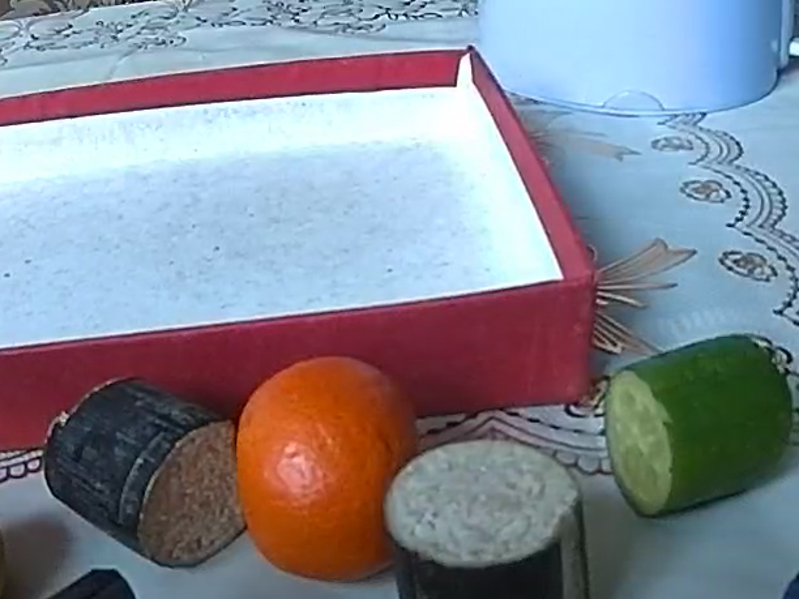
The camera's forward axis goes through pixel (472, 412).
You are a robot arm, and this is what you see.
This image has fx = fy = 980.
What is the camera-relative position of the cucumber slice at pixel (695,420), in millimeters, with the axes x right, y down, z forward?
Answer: (48, 16, 192)
